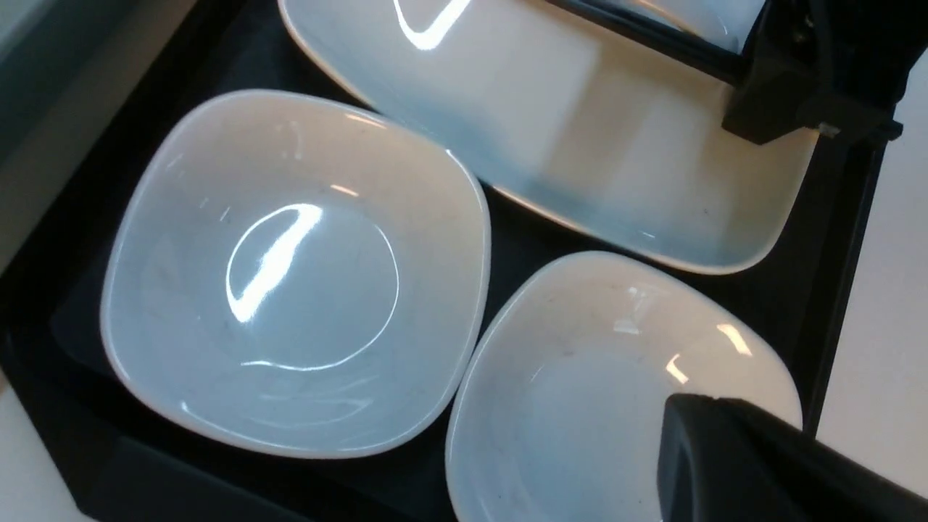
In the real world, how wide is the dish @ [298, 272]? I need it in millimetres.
It measures about 125 millimetres.

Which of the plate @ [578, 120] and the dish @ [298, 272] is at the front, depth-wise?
Should be the dish.

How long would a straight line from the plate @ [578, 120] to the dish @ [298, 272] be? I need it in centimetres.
approx 13.7 centimetres

